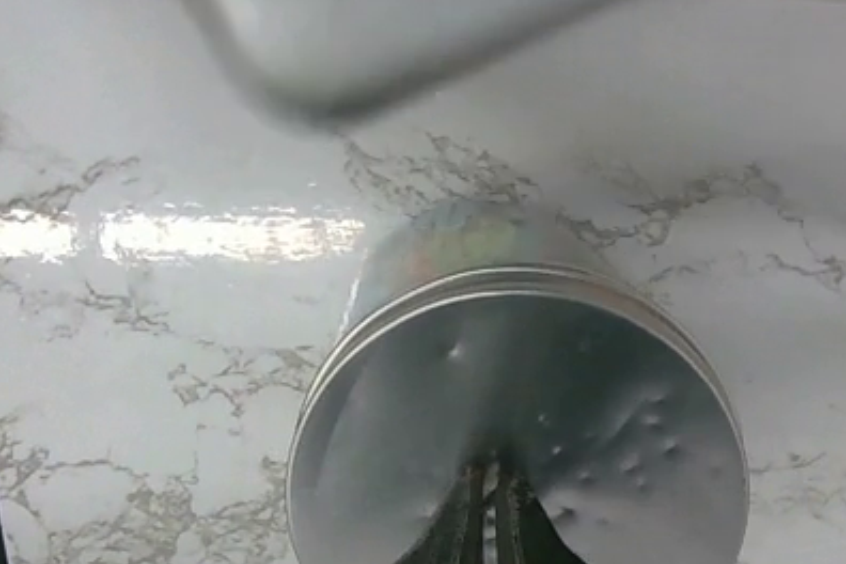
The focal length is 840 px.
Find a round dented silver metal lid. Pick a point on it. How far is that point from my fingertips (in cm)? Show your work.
Where the fingertips would meet: at (489, 501), depth: about 14.9 cm
Round dented silver metal lid: at (605, 404), depth: about 14.3 cm
Forward = object depth - fingertip depth = 14.3 - 14.9 = -0.6 cm
Right of the fingertips: about 2.0 cm
Down from the fingertips: about -1.7 cm
Total distance = sqrt(forward^2 + right^2 + down^2) = sqrt((-0.6)^2 + 2.0^2 + (-1.7)^2) = 2.7 cm
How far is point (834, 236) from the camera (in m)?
0.245
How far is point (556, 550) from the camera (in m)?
0.107
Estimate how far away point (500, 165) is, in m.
0.231
